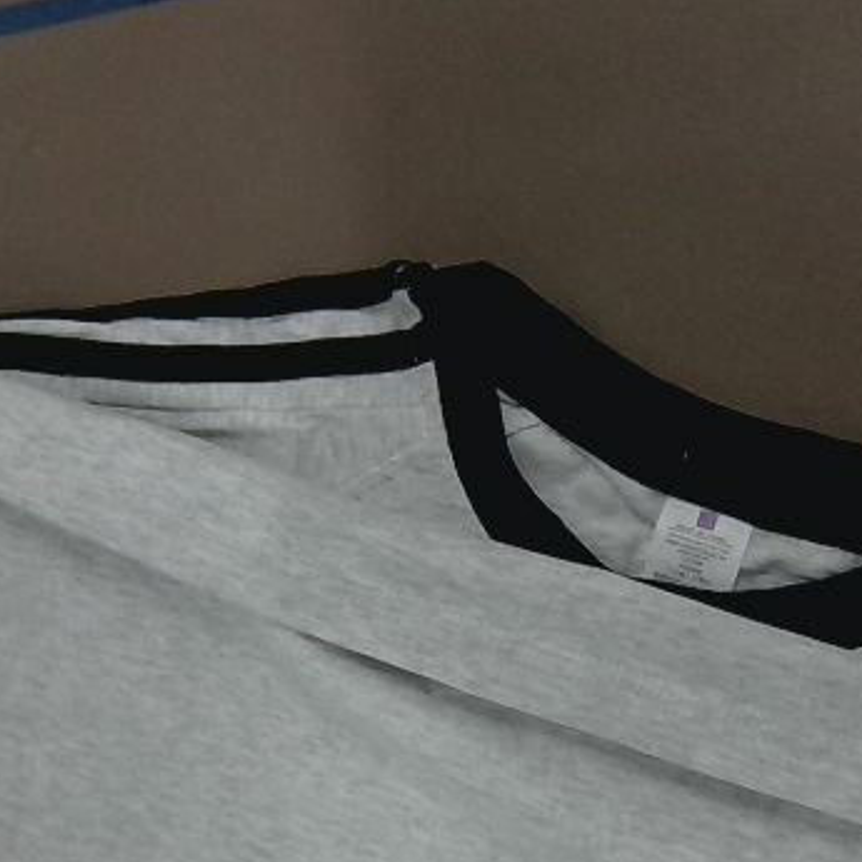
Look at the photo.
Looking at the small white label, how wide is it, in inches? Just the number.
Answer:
1.0
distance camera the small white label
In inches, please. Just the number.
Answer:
12.7
